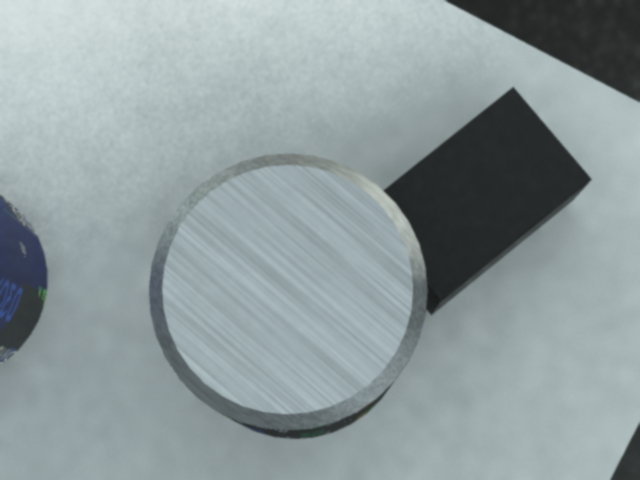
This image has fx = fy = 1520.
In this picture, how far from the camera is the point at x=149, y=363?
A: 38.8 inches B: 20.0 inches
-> B
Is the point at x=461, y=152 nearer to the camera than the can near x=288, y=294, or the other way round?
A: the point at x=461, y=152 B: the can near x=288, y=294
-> B
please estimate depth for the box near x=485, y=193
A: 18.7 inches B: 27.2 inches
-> A
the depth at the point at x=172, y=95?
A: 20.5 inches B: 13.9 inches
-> A
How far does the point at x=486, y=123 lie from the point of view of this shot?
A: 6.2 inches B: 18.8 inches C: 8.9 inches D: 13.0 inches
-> B
